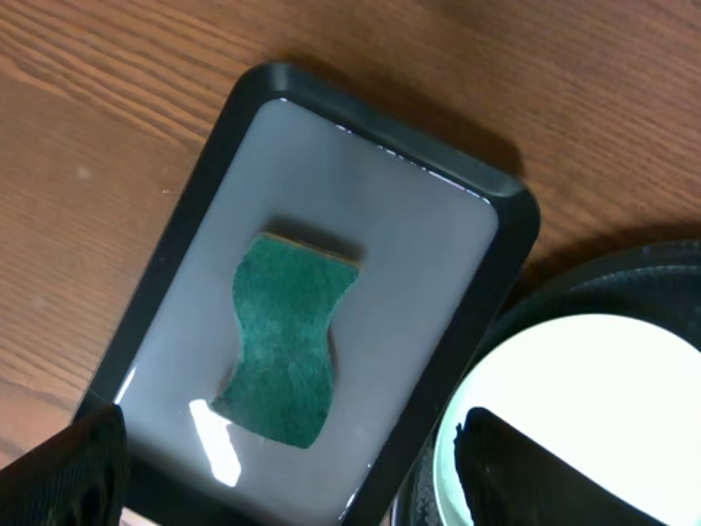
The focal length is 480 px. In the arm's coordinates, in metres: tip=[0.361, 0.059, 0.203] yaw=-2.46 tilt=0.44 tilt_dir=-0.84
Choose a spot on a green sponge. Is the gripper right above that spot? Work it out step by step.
Green sponge: pixel (294, 279)
Where the gripper would land: (298, 316)
Error right in the picture ≈ -0.003 m
Error up in the picture ≈ 0.022 m
Picture right, in the arm's axes = (cos(yaw), sin(yaw)) = (cos(-2.46), sin(-2.46)) = (-0.777, -0.630)
Picture up, in the arm's axes = (-sin(yaw), cos(yaw)) = (0.630, -0.777)
Move = error right × picture right + error up × picture up = -0.003 × (-0.777, -0.630) + 0.022 × (0.630, -0.777) = (0.016, -0.015) m
Goal = tip + move = (0.361, 0.059) + (0.016, -0.015) = (0.377, 0.044) m
Distance to move = √(0.016² + (-0.015)²) = 0.022 m
Lined up (within 0.02 m)? 0.022 ≥ 0.02, so no
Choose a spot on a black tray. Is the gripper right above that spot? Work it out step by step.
Black tray: pixel (679, 285)
Where the gripper would land: (298, 316)
Error right in the picture ≈ 0.237 m
Error up in the picture ≈ 0.019 m
Picture right, in the arm's axes = (cos(yaw), sin(yaw)) = (cos(-2.46), sin(-2.46)) = (-0.777, -0.630)
Picture up, in the arm's axes = (-sin(yaw), cos(yaw)) = (0.630, -0.777)
Move = error right × picture right + error up × picture up = 0.237 × (-0.777, -0.630) + 0.019 × (0.630, -0.777) = (-0.172, -0.164) m
Goal = tip + move = (0.361, 0.059) + (-0.172, -0.164) = (0.189, -0.105) m
Distance to move = √((-0.172)² + (-0.164)²) = 0.238 m
Lined up (within 0.02 m)? 0.238 ≥ 0.02, so no
